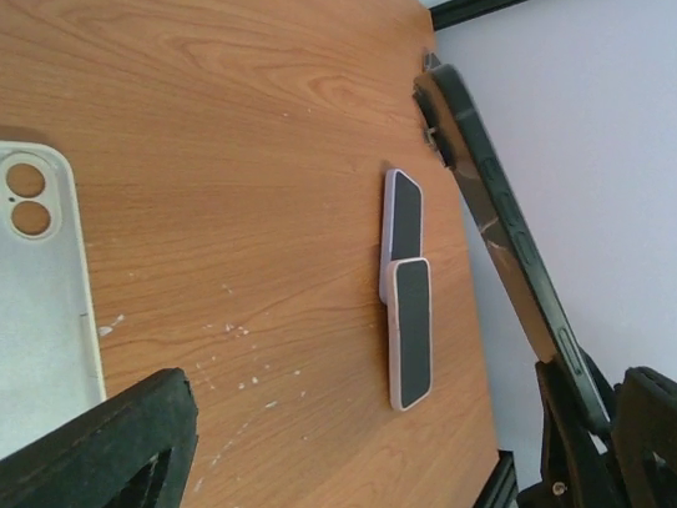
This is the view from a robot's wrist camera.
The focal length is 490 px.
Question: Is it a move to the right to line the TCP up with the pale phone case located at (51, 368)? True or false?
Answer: False

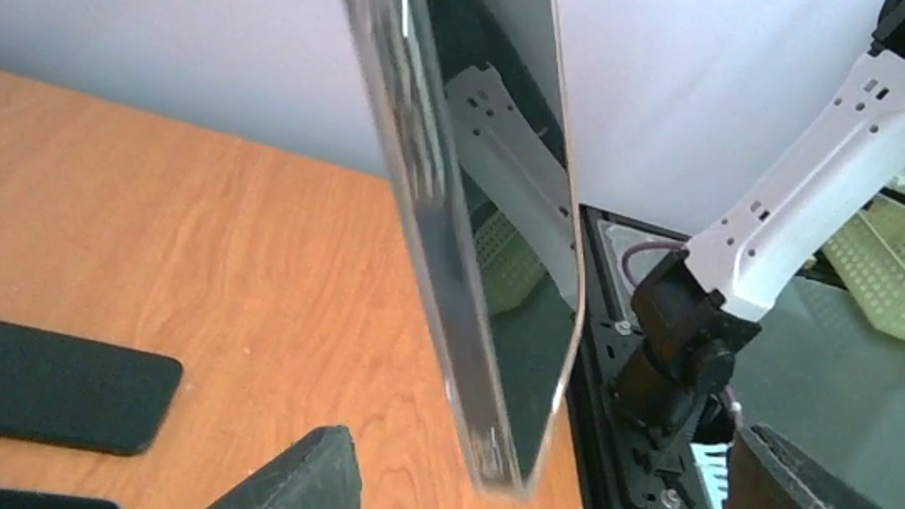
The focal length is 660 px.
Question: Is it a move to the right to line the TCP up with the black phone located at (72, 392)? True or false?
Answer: False

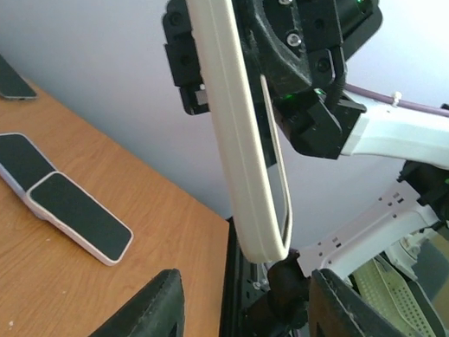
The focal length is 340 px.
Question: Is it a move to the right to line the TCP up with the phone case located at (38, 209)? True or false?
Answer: False

